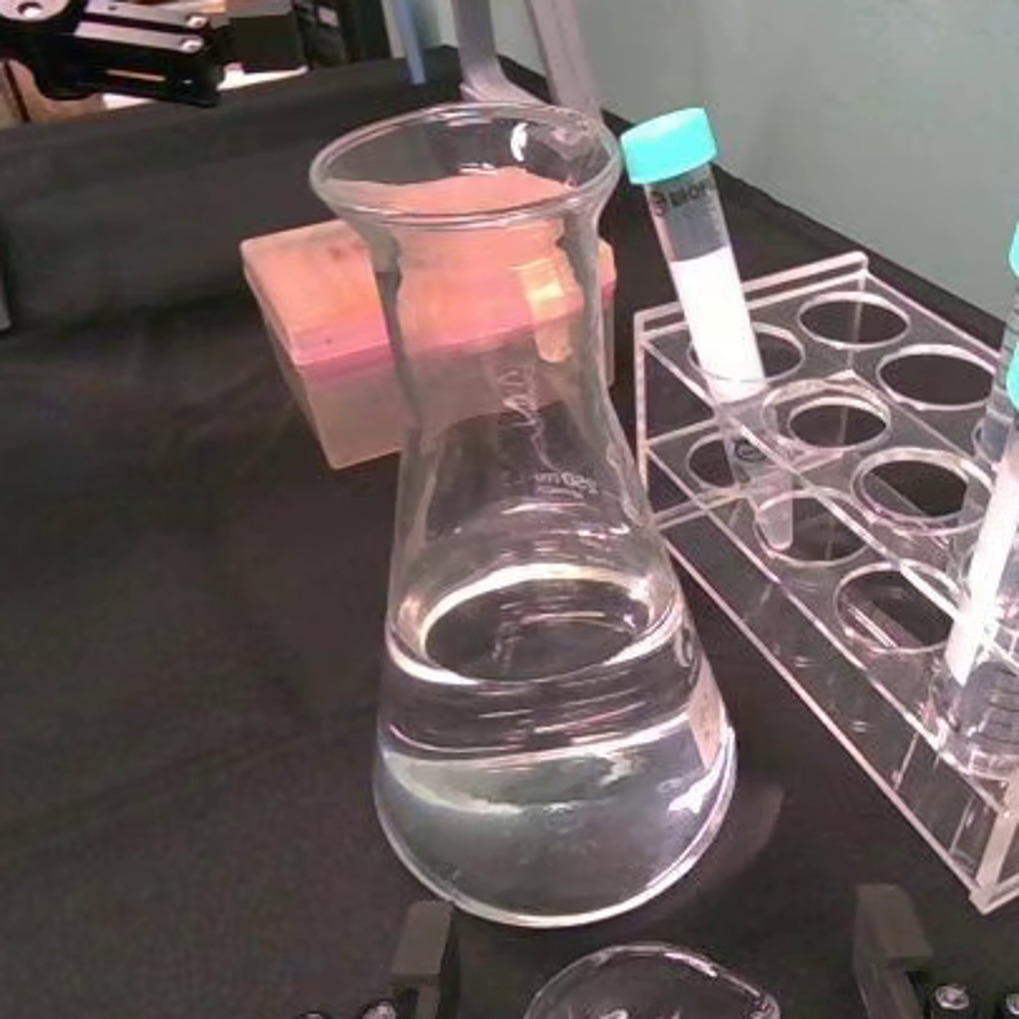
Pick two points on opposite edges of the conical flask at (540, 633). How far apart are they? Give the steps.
Physical span ≈ 15.7 cm
Edge pixels: (487, 107), (570, 923)
Apparent span = √((570 − 487)² + (923 − 107)²) = 820 px
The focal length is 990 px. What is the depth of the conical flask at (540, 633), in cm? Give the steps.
Depth = focal length × physical span ÷ apparent span = 990 × 15.7 ÷ 820 = 19.0 cm
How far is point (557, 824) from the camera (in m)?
0.196
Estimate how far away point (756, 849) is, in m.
0.230
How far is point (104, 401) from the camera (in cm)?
38.7
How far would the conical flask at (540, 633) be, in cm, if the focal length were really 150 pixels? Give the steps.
Depth = focal length × physical span ÷ apparent span = 150 × 15.7 ÷ 820 = 2.9 cm
